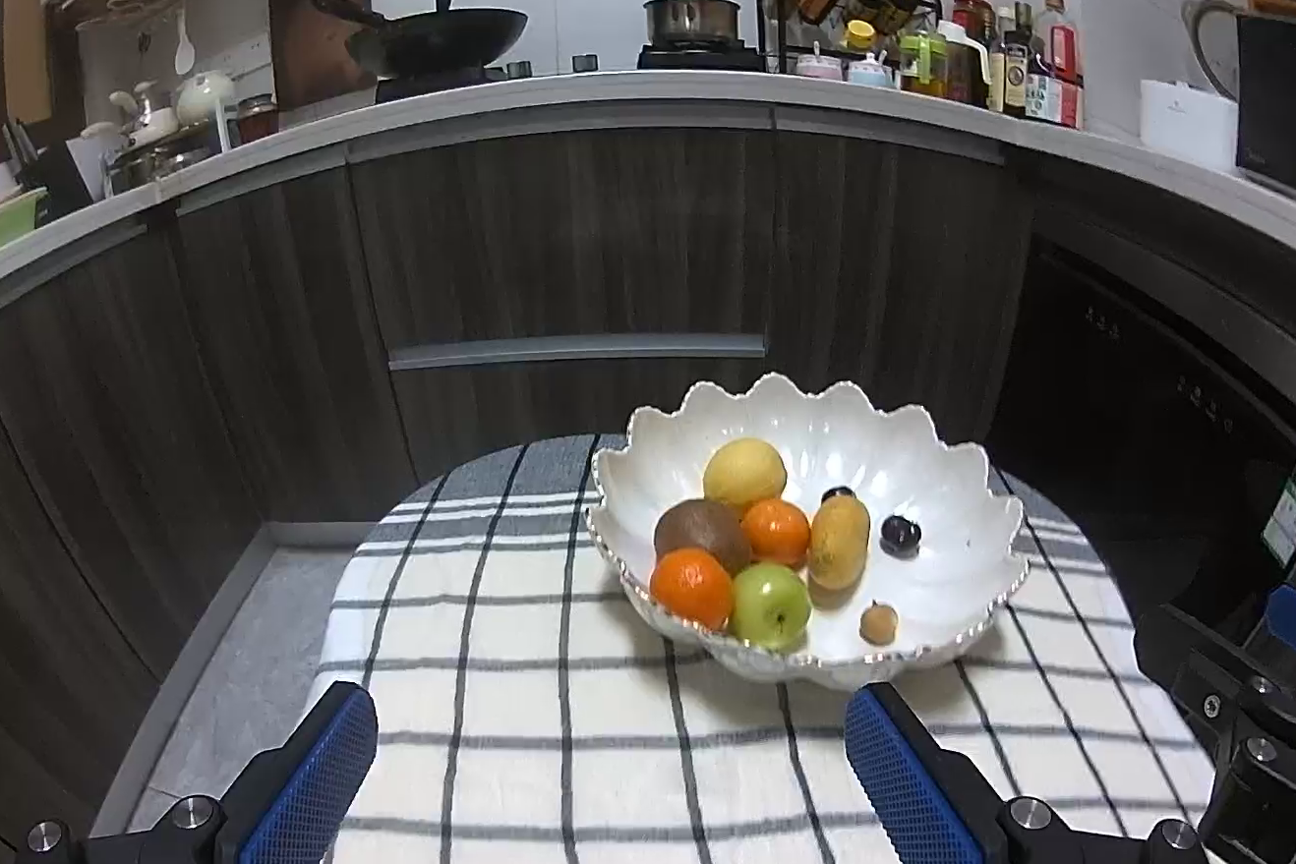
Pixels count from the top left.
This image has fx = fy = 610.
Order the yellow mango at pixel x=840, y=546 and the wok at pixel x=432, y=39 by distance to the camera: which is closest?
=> The yellow mango, it seems.
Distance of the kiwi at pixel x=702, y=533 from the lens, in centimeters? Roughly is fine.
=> Estimated at 35cm.
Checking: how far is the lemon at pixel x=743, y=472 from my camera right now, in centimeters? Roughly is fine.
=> Roughly 40cm from the viewpoint.
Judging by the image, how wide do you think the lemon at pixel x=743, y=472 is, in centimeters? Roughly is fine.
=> About 6cm.
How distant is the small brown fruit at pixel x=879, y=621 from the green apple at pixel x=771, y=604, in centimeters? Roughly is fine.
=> ~7cm
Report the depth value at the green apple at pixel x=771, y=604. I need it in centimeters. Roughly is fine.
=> The camera is 32cm from the green apple at pixel x=771, y=604.
